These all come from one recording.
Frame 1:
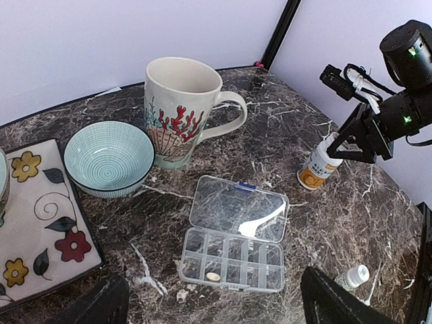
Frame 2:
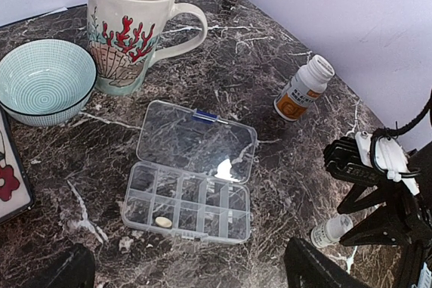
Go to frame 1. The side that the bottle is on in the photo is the right.
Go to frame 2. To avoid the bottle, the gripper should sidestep left.
